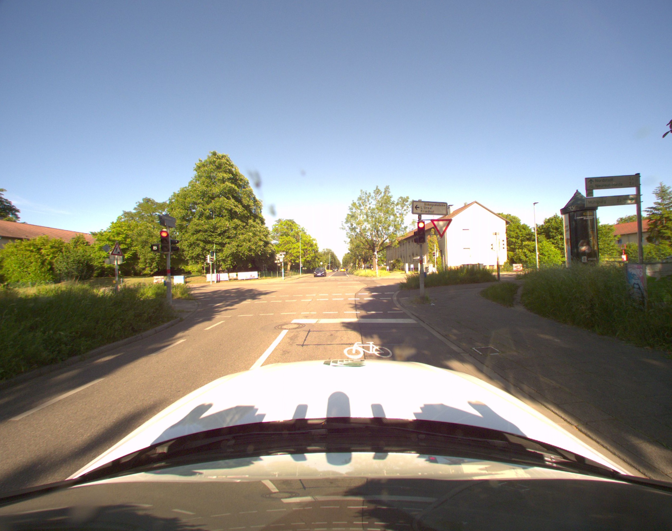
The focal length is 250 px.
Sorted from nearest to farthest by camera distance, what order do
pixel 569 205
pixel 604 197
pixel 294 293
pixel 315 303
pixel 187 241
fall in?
pixel 604 197
pixel 315 303
pixel 294 293
pixel 569 205
pixel 187 241

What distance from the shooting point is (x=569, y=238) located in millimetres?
15909

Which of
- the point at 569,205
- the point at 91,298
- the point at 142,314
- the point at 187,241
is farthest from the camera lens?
the point at 187,241

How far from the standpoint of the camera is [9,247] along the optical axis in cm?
3058

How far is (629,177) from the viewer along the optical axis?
17.1ft

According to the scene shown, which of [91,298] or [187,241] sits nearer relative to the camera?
[91,298]

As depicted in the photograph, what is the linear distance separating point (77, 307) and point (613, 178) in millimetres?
11728

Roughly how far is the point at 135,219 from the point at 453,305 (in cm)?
5489

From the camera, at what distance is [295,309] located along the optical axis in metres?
8.97

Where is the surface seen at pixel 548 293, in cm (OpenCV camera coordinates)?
(544, 77, 659)

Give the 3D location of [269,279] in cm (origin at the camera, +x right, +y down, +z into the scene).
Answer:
(-937, 199, 3318)

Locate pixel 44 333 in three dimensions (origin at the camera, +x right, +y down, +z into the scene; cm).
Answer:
(-489, 112, 415)

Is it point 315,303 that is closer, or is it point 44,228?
point 315,303

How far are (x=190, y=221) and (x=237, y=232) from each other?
5.35 m

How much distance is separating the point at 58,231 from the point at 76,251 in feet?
59.7

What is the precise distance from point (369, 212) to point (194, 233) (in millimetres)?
21278

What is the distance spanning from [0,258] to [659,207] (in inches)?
3424

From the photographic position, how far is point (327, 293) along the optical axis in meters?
13.6

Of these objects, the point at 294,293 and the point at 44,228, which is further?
the point at 44,228

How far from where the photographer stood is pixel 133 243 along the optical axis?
32.9 m

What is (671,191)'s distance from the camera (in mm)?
36686

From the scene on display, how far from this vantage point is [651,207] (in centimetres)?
3829

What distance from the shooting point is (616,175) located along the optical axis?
5.19 meters
